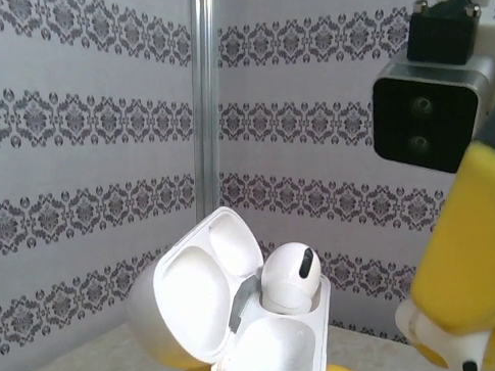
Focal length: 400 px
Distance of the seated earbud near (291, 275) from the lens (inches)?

3.9 inches.

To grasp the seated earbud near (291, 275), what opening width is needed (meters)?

0.015 meters.

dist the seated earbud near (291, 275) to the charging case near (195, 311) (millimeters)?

30 millimeters.

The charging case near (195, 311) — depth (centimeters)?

7.6 centimeters.

